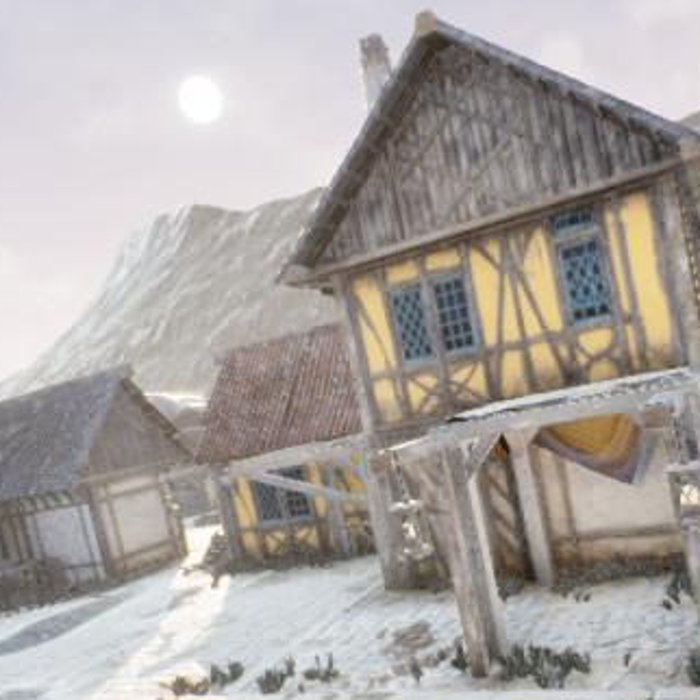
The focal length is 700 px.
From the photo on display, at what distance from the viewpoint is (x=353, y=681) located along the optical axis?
8680 mm

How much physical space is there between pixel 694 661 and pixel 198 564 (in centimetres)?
1547

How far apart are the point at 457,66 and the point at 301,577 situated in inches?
424

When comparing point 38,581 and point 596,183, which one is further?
point 38,581

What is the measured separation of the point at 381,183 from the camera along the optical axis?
12.1 metres

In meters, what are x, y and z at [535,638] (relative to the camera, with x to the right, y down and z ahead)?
(2.49, 3.85, 8.62)

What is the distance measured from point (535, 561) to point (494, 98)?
24.0ft

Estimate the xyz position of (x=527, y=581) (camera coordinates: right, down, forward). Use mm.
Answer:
(3050, 3966, 11195)

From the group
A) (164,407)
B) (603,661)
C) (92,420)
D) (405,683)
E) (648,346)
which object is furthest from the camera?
(164,407)

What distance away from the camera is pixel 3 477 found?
70.4 feet

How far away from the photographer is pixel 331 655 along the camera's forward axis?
932 cm

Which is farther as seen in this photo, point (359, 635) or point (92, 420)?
point (92, 420)

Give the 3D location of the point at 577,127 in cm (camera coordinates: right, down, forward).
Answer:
(342, -324, 1051)

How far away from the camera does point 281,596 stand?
14.1 m

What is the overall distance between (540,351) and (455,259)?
6.88ft

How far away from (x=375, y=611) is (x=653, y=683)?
18.8 feet

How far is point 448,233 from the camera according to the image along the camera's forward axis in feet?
37.7

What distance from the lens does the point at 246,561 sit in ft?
57.4

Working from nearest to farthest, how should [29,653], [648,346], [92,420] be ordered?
[648,346], [29,653], [92,420]

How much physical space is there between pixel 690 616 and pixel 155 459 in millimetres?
17756

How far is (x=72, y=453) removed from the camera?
20279 millimetres

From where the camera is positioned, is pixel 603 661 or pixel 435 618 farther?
pixel 435 618

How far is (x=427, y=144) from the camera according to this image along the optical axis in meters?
11.7
